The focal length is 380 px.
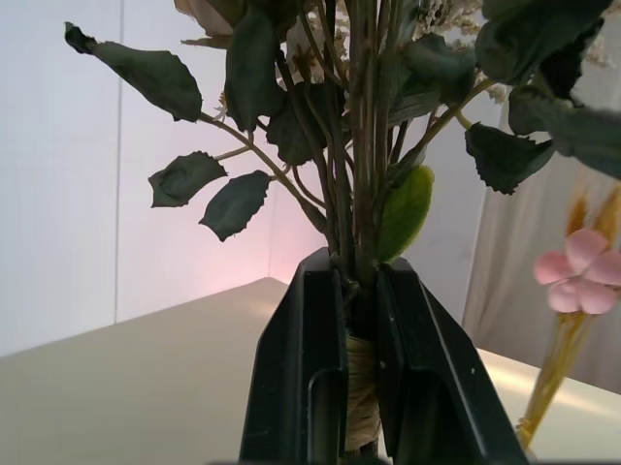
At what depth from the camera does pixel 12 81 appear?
44.3 cm

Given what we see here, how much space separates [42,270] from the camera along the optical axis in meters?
0.51

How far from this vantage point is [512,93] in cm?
8.5

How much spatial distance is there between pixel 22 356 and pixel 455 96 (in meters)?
0.63

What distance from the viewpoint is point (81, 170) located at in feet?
1.73

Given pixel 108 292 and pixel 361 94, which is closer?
pixel 361 94

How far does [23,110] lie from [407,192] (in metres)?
0.55

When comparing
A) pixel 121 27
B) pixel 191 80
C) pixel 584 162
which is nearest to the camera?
pixel 584 162

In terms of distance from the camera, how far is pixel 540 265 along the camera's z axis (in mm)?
231

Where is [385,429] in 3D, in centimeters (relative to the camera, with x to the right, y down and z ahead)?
(1.4, 3.6, 7.1)

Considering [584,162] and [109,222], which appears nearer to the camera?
[584,162]

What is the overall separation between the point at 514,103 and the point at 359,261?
51 mm

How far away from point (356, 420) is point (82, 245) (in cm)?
58.1

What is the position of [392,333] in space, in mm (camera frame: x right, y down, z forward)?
(14, 18, 67)

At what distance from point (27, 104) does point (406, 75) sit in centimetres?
54.1

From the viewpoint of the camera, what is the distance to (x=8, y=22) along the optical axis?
430mm

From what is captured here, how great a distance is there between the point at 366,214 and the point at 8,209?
0.54 meters

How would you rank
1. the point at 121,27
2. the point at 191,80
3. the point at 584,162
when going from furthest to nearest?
the point at 121,27
the point at 191,80
the point at 584,162

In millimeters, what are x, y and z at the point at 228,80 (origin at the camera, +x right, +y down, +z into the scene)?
(-21, -38, 95)

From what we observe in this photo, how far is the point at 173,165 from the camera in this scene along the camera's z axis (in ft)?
0.39

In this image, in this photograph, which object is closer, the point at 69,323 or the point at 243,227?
the point at 243,227

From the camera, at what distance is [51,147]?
494mm

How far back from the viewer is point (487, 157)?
9.1cm
